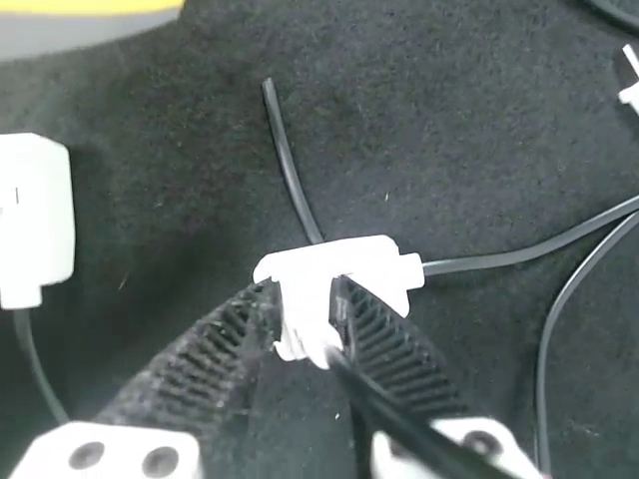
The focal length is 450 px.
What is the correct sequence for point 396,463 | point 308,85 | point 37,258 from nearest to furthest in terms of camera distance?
point 396,463 < point 37,258 < point 308,85

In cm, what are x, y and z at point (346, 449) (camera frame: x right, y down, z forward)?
(1.3, 8.3, 17.5)

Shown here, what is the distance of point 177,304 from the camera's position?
168mm

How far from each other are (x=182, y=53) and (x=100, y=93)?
0.107 feet

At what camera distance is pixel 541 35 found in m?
0.17

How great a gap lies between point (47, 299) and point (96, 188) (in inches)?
1.75

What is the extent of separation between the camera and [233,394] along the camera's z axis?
0.09 m

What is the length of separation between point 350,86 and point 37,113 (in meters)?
0.11

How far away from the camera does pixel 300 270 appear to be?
0.15 metres

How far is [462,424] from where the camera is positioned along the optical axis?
79 mm

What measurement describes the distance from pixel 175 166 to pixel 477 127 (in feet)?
0.37

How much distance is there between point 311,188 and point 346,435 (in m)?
0.10

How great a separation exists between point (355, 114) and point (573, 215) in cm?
9.3

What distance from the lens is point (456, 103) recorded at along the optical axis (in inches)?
6.72

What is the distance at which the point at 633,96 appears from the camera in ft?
0.56

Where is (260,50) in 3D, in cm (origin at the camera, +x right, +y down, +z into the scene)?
(-2.0, -6.6, 16.6)

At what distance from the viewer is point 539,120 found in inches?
6.81

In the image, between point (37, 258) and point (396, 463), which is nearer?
point (396, 463)

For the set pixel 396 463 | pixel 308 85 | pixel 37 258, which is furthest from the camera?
pixel 308 85

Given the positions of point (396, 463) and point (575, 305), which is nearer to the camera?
point (396, 463)

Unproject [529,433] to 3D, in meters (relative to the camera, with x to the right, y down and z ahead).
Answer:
(0.085, 0.079, 0.179)

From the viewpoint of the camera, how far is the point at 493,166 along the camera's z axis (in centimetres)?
17.3

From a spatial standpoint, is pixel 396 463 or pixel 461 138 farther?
pixel 461 138
